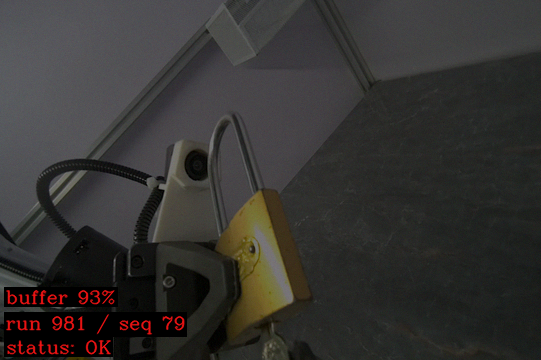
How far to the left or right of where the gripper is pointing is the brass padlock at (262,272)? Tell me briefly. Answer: From here, 0.6 centimeters right.
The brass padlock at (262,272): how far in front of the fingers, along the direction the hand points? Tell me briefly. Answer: Still 1.9 centimeters.
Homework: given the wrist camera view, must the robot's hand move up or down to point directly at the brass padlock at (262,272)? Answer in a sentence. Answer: Go up to aim at the brass padlock at (262,272).
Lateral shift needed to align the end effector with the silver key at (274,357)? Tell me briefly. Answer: About 0.9 centimeters right.
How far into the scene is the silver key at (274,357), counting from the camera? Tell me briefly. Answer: Close to 8.4 centimeters.
